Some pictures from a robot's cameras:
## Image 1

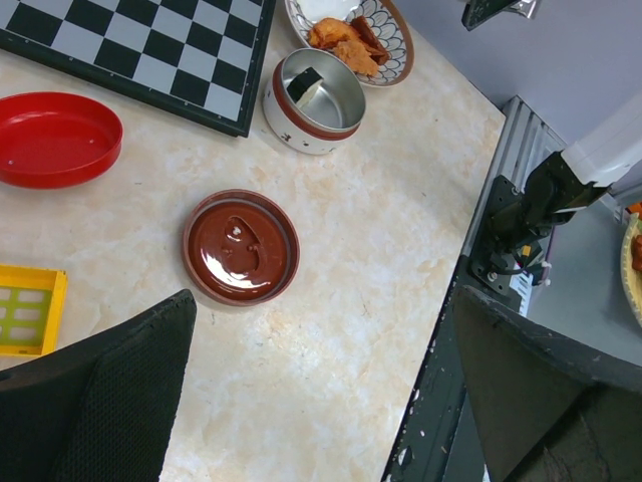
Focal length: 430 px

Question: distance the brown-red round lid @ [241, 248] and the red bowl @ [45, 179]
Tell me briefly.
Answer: That's roughly 17.6 cm.

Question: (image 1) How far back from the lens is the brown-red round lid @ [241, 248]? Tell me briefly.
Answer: The brown-red round lid @ [241, 248] sits about 43.4 cm away.

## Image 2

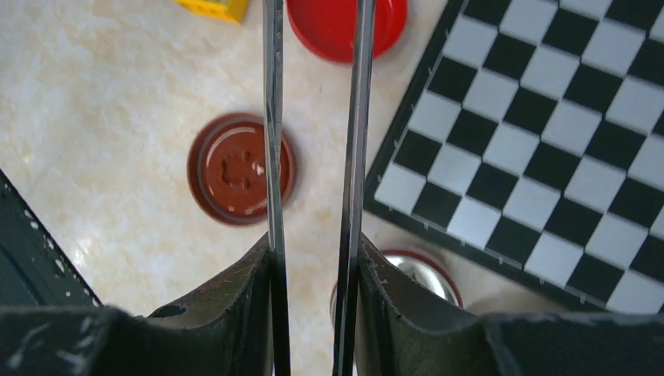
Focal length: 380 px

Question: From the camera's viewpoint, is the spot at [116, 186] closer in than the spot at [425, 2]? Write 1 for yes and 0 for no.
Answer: 0

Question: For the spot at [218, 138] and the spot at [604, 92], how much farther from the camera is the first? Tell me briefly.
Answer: Approximately 8.1 cm.

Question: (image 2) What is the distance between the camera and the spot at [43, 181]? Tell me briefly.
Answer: Estimated at 45.0 cm.

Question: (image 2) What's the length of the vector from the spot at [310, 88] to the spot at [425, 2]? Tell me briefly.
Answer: 13.6 cm

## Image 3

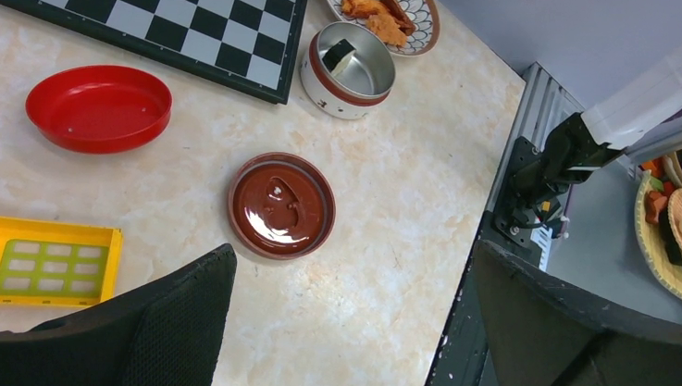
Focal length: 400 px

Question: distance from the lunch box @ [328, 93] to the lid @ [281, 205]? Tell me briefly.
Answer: Roughly 14.8 cm in a straight line.

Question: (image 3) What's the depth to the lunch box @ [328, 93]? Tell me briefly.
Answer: Looks like 47.8 cm.

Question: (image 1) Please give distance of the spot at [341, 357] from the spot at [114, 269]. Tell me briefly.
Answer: Somewhere around 23.5 cm.

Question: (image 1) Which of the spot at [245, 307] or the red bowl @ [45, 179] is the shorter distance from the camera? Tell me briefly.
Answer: The red bowl @ [45, 179] is in front.

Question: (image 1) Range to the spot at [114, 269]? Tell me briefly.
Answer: The depth is 37.7 cm.

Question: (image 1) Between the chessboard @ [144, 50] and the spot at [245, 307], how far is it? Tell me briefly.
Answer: The distance is about 27.8 cm.

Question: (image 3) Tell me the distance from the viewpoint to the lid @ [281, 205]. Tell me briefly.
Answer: Somewhere near 43.7 cm.

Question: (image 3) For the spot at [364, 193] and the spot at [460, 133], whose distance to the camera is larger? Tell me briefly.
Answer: It would be the spot at [460, 133].

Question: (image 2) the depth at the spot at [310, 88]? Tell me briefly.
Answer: Roughly 38.1 cm.

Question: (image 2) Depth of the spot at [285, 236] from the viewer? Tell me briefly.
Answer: The camera is 39.3 cm from the spot at [285, 236].

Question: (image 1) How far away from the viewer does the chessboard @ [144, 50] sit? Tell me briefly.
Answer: 43.8 cm from the camera.

